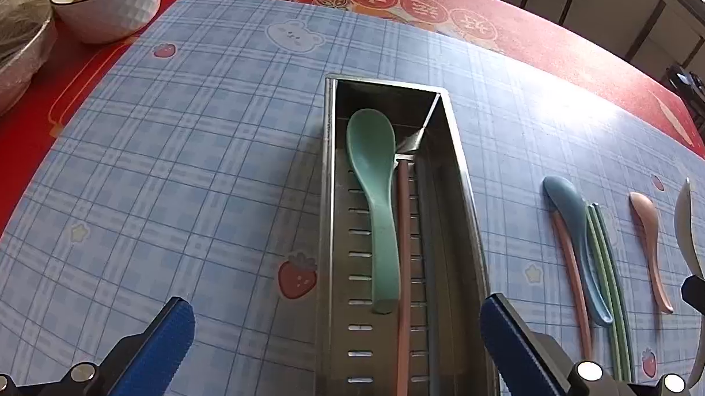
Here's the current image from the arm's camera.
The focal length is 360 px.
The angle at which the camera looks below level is 57 deg.
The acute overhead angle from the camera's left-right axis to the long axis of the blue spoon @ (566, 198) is 82 deg.
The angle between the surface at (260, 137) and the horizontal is 0 deg.
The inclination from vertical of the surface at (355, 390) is 89 deg.
